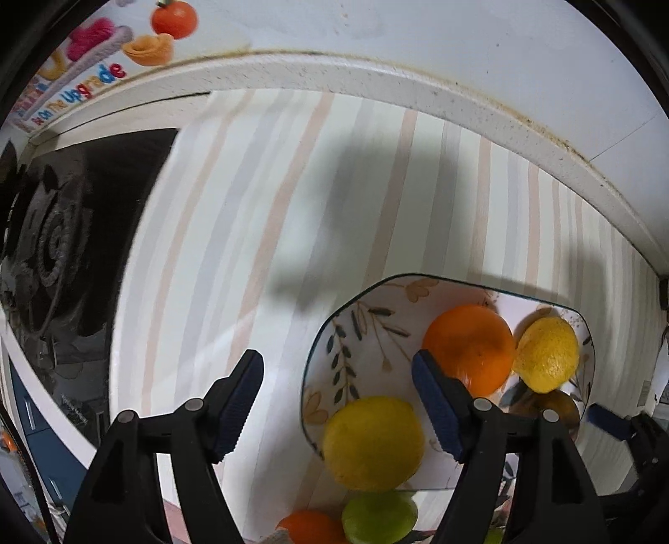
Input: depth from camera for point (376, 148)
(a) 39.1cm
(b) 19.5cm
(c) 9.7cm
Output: b
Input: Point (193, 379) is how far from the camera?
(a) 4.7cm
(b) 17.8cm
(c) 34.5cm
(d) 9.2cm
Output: b
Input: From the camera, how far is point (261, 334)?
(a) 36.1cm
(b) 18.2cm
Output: b
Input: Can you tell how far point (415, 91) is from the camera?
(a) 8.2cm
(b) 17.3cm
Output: b
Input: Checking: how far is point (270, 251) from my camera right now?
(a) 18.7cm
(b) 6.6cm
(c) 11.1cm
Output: a
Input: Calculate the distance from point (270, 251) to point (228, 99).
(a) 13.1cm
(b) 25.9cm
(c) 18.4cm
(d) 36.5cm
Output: c
